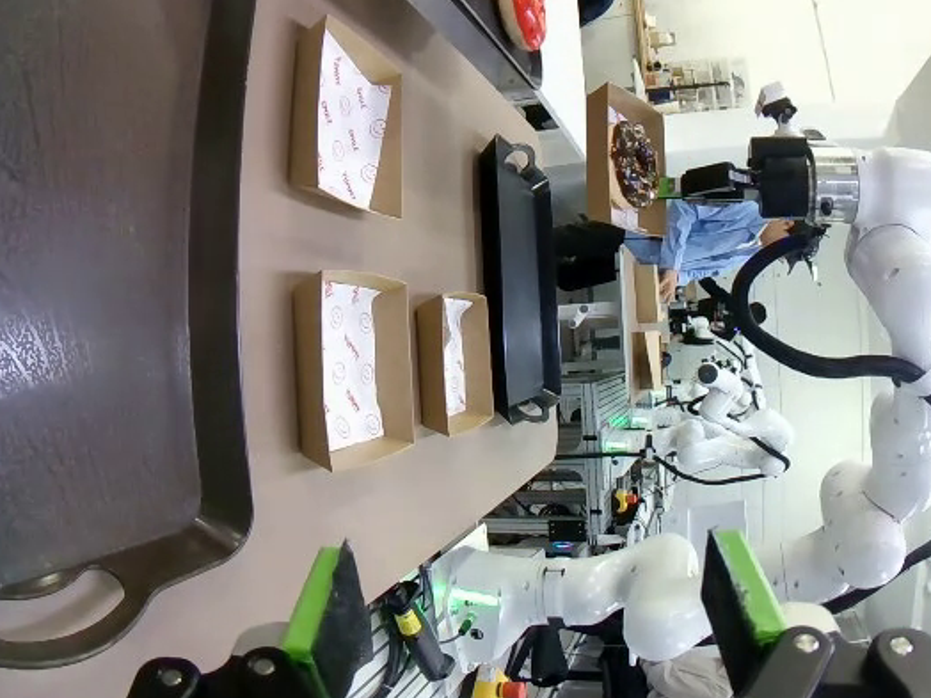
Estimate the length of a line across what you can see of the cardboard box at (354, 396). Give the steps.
Actual span: about 15.9 cm
Edges: (349, 271), (358, 466)
Span in pixels = sqrt((358 - 349)^2 + (466 - 271)^2) = 195 px
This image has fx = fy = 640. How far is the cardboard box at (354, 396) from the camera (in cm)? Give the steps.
Depth = focal length * actual span / span in pixels = 640 * 15.9 / 195 = 52.2 cm
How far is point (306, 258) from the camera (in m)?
0.48
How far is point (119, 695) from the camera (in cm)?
24.8
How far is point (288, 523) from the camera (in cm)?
42.5
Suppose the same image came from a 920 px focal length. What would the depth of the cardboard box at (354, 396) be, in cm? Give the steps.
Depth = focal length * actual span / span in pixels = 920 * 15.9 / 195 = 75.0 cm
